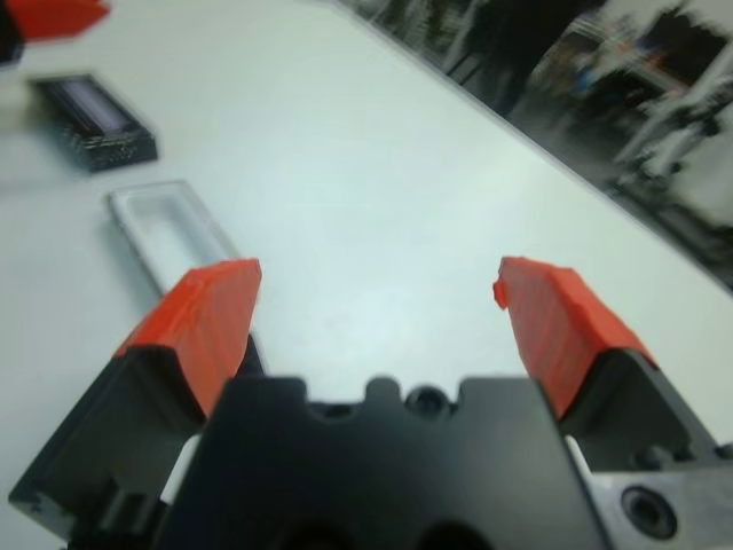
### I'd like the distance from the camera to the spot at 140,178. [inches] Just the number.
10.3

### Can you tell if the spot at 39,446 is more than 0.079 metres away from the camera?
yes

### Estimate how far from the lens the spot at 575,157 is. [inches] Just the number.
111.0

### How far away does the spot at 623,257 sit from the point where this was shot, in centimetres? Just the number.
43.3

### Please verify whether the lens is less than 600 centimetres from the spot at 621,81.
yes

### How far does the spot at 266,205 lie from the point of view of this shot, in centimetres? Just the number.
29.1

